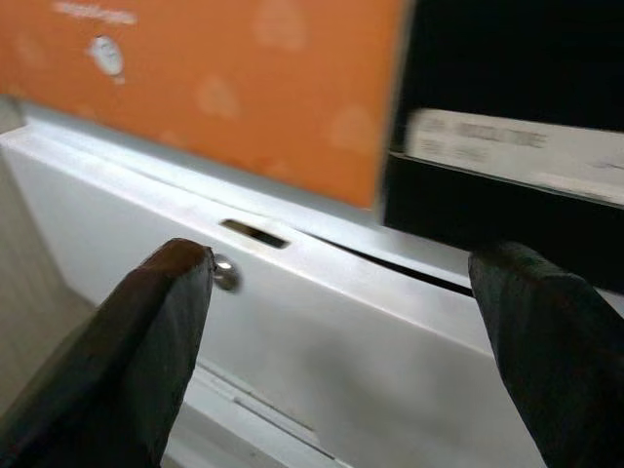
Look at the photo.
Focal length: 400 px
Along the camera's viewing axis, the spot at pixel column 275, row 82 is 0.139 m out.
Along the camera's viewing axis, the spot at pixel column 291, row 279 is 0.167 m out.
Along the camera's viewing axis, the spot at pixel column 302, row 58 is 0.130 m out.
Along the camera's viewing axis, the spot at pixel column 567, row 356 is 0.065 m out.
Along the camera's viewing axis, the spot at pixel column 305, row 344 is 0.185 m out.
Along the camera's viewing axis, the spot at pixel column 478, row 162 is 0.116 m out.
